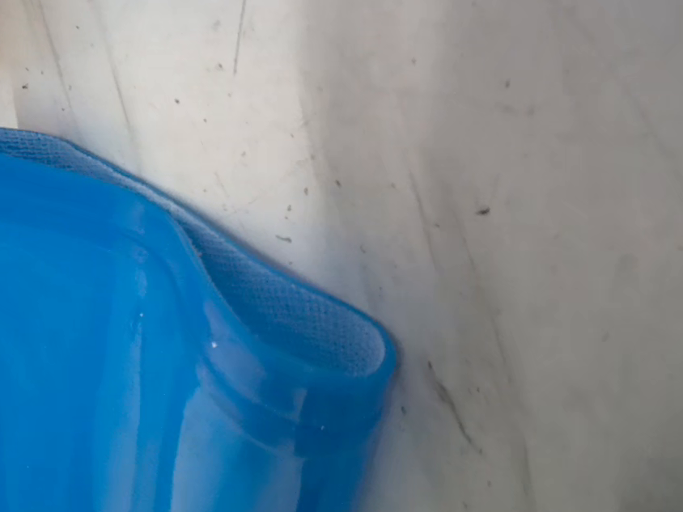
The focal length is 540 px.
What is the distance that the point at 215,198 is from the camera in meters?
0.139

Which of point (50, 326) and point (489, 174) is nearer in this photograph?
point (489, 174)

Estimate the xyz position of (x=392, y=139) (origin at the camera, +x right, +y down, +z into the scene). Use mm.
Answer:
(10, -20, 100)

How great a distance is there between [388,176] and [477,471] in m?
0.056

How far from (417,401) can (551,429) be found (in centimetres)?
2.8

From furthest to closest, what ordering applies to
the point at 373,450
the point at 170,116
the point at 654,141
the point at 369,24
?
the point at 170,116, the point at 373,450, the point at 369,24, the point at 654,141

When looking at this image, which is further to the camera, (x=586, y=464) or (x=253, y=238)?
(x=253, y=238)

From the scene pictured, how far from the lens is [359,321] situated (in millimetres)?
112

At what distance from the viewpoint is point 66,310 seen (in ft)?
0.557

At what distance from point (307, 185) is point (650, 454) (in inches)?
3.12

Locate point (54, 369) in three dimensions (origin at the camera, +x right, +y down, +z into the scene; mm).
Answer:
(-83, 31, 178)

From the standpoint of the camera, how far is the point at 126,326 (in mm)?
161

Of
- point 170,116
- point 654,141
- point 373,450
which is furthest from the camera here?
point 170,116

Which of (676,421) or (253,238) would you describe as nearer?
(676,421)

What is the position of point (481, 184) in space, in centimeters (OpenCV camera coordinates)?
(2.4, -1.1, 9.0)

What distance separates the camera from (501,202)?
0.088m

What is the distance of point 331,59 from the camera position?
105mm

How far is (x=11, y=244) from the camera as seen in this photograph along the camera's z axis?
17.1cm

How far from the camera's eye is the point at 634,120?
7.2 cm

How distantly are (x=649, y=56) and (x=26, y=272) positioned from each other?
169mm

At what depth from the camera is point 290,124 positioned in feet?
0.381

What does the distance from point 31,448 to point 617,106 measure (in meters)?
0.192
